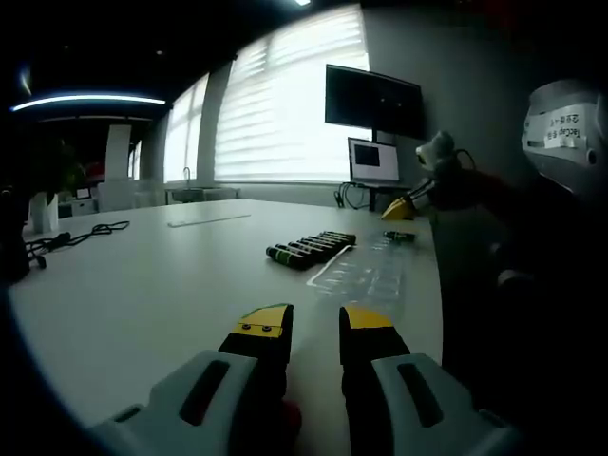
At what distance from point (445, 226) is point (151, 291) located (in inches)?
51.53

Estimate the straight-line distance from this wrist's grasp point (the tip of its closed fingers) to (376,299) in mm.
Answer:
100

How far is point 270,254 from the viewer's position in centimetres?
30.5

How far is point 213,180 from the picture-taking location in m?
2.324

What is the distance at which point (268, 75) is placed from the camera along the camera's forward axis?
1629mm

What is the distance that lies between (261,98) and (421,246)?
6.715 ft

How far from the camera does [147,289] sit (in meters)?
0.196

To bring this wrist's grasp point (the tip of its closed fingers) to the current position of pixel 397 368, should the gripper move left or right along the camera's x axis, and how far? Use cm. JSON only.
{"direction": "right", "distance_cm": 3.2}

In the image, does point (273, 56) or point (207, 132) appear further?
point (207, 132)

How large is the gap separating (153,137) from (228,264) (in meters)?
5.485

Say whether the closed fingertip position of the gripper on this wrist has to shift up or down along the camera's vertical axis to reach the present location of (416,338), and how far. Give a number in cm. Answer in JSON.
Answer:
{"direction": "down", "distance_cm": 3.5}

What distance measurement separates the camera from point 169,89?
8.388 feet

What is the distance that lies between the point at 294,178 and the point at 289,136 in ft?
1.241

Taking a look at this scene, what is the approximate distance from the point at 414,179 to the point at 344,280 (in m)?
1.112

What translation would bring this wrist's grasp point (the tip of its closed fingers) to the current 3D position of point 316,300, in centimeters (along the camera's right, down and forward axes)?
(0.9, 2.5, 7.4)

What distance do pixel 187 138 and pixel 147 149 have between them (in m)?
2.620

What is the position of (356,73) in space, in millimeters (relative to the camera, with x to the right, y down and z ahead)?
(269, -901, 909)

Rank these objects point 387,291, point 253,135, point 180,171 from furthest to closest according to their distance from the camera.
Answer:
point 180,171 → point 253,135 → point 387,291

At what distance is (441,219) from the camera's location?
103.0 cm

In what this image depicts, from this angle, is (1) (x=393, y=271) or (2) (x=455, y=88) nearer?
(1) (x=393, y=271)

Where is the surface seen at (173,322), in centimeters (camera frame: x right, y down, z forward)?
(-12.9, 8.9, 14.2)

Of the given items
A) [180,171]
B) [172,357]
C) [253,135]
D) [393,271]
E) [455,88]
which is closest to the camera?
[172,357]

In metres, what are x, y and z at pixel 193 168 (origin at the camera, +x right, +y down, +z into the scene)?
(-1.786, -0.895, 2.610)

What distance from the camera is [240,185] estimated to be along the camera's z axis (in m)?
2.029

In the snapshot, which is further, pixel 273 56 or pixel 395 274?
pixel 273 56

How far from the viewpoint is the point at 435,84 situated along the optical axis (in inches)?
34.43

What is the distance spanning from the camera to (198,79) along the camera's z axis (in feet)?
7.769
